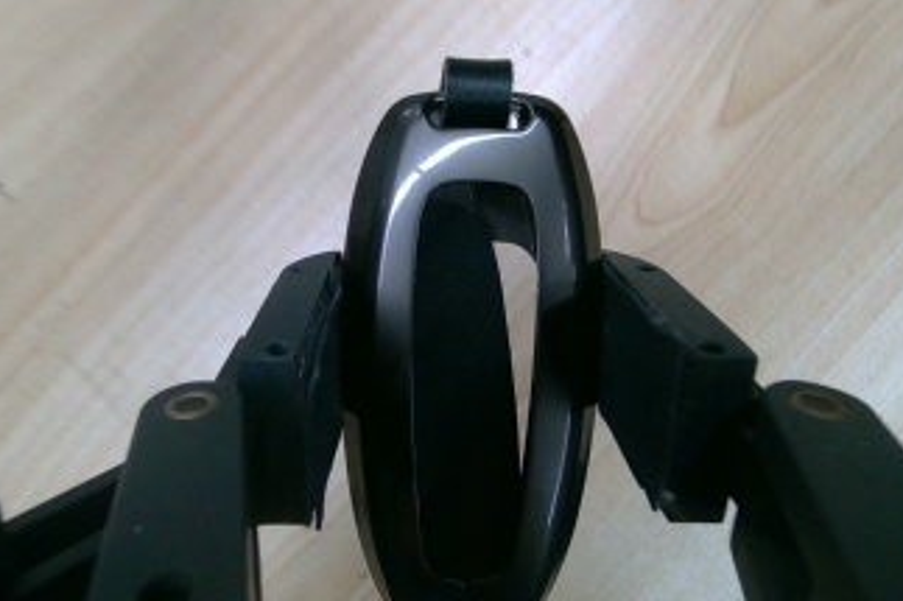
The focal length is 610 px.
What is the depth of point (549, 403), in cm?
9.7
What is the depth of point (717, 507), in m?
0.077
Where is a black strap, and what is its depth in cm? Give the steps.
Pixel: (476, 79)
Endpoints: (443, 93), (510, 93)
Size in pixels = 510 - 443 = 67 px
Physical size ~ 1.0 cm
Distance from the camera = focal length * physical size / size in pixels = 610 * 1.0 / 67 = 9.1 cm
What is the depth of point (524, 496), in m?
0.098
